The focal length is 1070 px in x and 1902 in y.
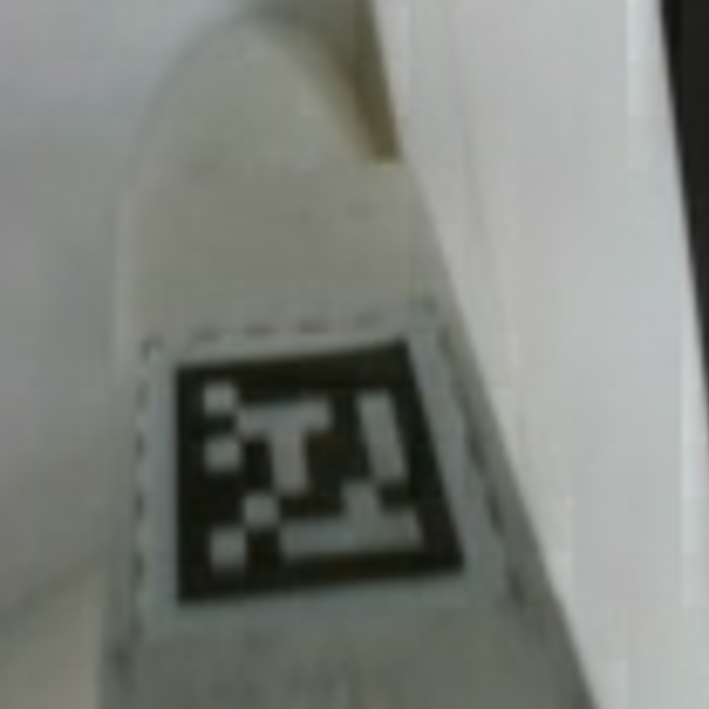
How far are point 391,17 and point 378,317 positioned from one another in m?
0.029

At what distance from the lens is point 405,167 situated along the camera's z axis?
0.376 ft

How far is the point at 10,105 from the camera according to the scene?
0.133m

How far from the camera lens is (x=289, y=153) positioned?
12.0cm

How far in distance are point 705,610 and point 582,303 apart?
3.0 centimetres

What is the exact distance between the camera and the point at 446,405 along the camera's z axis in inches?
3.27

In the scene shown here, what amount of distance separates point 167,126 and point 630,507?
61 millimetres

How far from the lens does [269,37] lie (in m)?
0.132

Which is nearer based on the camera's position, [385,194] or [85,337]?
[385,194]

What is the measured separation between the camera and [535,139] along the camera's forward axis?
0.385 ft

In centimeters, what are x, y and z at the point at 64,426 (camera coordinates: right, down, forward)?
(-4.0, 0.6, 14.5)

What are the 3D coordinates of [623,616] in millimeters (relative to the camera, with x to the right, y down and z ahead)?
(32, 18, 135)

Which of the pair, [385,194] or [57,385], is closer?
[385,194]

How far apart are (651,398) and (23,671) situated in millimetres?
83

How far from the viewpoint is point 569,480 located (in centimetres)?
12.9

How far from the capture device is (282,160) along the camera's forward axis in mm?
119

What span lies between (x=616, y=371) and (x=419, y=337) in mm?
45

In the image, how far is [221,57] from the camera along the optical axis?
0.429 feet

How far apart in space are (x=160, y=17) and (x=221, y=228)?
0.042 m

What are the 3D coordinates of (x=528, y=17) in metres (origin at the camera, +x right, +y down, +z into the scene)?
(0.018, -0.020, 0.114)

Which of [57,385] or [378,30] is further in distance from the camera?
[57,385]
